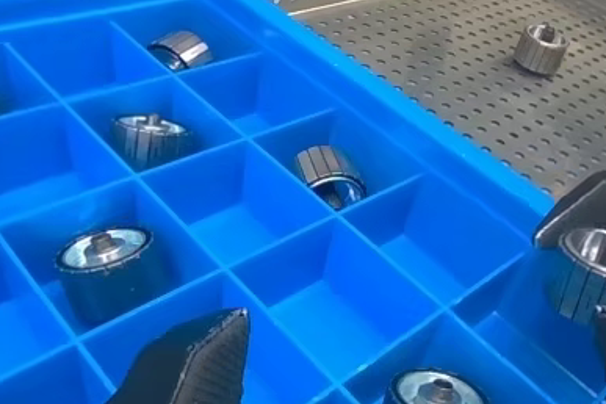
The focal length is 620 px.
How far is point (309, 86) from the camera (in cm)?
29.8
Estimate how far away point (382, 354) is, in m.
0.199
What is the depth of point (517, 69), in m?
0.448
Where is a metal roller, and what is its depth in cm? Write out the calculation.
Position in the image: (539, 50)
Opposite edges: (520, 38), (562, 59)
Apparent size = √((562 - 520)² + (59 - 38)²) = 47 px
Physical size ≈ 3.3 cm
Depth = focal length · physical size / apparent size = 620 · 3.3 / 47 = 43.5 cm
